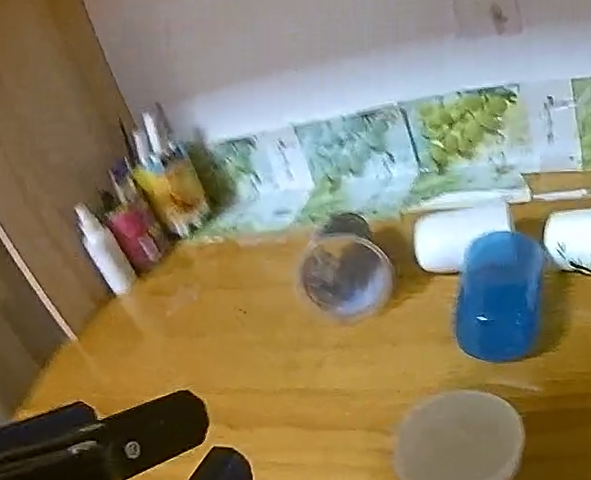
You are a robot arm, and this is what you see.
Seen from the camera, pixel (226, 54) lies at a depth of 28.6 inches.
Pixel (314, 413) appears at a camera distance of 17.5 inches.
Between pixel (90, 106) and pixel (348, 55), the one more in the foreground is pixel (348, 55).
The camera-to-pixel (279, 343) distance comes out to 21.3 inches.
